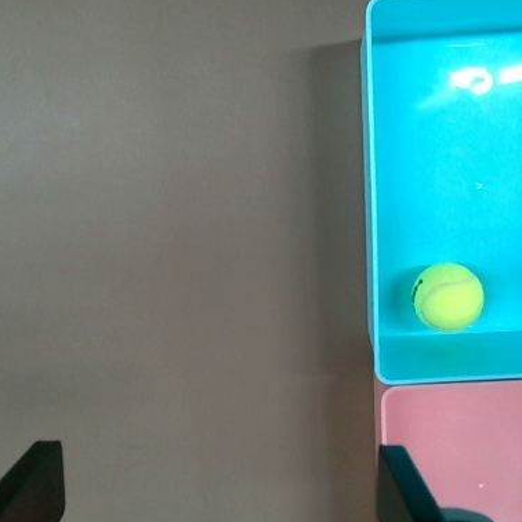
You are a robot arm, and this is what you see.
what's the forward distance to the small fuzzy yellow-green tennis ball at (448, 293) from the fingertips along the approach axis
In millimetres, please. Looks like 317 millimetres.
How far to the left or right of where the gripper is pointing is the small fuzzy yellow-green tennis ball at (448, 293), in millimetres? It comes to 183 millimetres right.
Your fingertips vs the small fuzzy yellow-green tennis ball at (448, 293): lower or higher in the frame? The fingertips are lower in the frame.
